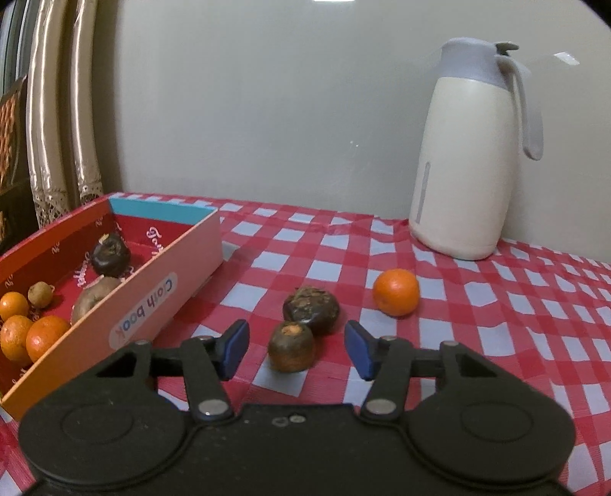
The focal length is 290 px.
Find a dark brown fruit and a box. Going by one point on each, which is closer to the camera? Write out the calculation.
Dark brown fruit: pixel (291, 343), depth ≈ 16.5 cm
Box: pixel (185, 247), depth ≈ 20.9 cm
Comparison: 16.5 < 20.9
Answer: dark brown fruit
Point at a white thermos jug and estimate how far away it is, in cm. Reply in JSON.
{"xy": [467, 164], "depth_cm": 25.6}
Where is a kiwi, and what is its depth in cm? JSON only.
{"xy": [98, 290], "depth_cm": 14.6}
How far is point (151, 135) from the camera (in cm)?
49.1
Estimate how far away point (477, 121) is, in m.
0.23
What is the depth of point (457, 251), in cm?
29.8
